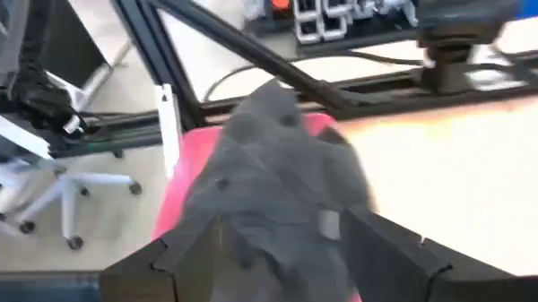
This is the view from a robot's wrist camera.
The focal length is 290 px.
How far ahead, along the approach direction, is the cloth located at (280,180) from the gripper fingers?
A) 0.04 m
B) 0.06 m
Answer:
B
